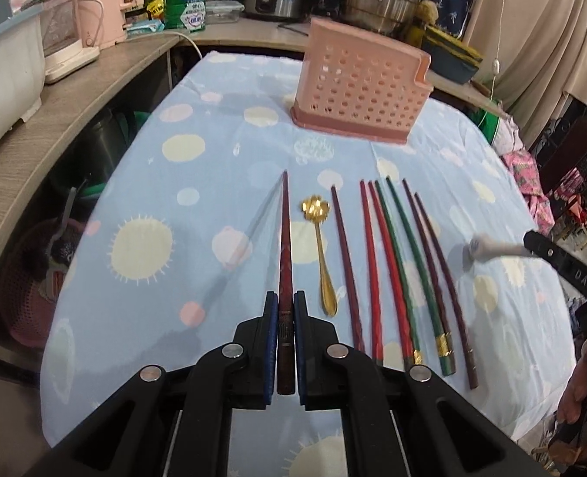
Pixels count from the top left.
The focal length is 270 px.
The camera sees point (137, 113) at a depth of 607 millimetres.
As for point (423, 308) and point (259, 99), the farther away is point (259, 99).
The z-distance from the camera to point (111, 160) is 497 millimetres.
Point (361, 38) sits 233 millimetres from the camera.
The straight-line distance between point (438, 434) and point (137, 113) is 840 millimetres.
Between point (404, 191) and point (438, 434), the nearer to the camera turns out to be point (438, 434).
